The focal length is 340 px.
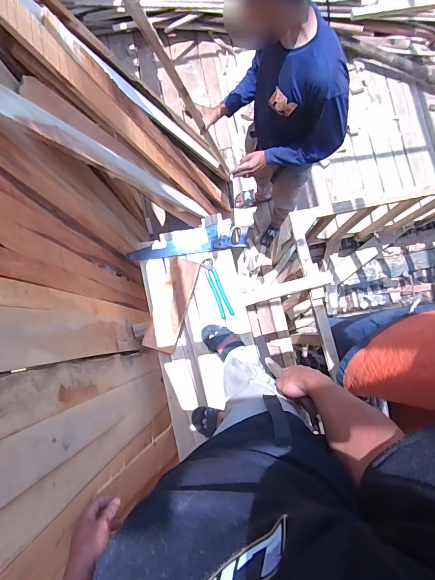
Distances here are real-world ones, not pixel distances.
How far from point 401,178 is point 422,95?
2.206 feet

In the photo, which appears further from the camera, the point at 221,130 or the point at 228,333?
the point at 221,130

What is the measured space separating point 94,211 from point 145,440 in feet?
2.68

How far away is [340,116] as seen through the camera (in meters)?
1.04

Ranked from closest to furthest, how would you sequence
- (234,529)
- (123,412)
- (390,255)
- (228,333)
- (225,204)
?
(234,529) → (123,412) → (228,333) → (225,204) → (390,255)

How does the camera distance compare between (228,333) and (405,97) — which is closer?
(228,333)

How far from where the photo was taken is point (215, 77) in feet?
7.71

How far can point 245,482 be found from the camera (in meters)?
0.35

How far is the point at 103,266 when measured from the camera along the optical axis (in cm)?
124.8

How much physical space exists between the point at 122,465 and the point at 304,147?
1142 millimetres

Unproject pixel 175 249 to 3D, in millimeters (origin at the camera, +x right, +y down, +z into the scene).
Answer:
(-173, -165, 1400)

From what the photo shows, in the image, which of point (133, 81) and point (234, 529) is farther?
point (133, 81)

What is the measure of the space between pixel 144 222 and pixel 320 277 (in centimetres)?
126.0

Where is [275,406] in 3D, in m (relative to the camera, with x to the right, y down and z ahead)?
(0.090, 0.182, 0.536)

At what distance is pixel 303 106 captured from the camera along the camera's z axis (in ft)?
3.42

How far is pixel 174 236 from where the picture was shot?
55.48 inches

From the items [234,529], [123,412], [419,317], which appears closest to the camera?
[234,529]

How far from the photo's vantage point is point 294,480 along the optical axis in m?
0.34

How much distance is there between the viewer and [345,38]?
7.420 ft

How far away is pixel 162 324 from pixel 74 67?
838 mm

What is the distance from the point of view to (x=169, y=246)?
1.41 meters

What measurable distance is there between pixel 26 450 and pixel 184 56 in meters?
2.65

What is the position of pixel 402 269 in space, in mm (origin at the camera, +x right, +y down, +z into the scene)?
(1370, -151, 2539)
